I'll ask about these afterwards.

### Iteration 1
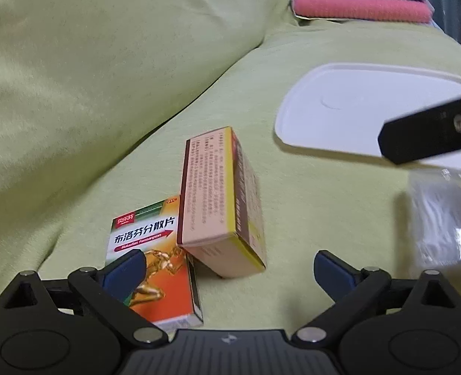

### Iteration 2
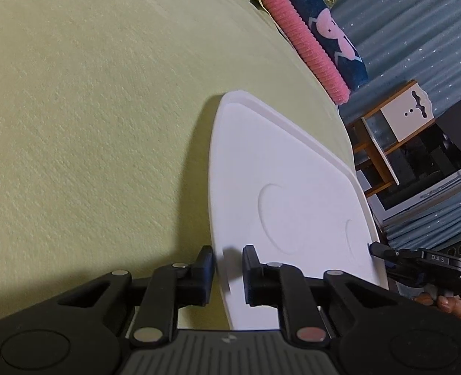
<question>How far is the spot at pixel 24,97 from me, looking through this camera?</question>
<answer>0.105 meters</answer>
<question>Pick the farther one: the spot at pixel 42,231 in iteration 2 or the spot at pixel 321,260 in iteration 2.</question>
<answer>the spot at pixel 321,260 in iteration 2</answer>
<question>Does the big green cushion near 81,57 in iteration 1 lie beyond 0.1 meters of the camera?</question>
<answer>yes</answer>
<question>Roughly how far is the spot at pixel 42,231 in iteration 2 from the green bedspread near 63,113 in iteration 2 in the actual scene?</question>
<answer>0.062 meters</answer>
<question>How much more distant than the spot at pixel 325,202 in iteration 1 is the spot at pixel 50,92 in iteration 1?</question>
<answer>0.066 meters</answer>
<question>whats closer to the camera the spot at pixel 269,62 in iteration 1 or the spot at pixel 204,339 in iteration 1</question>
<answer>the spot at pixel 204,339 in iteration 1</answer>
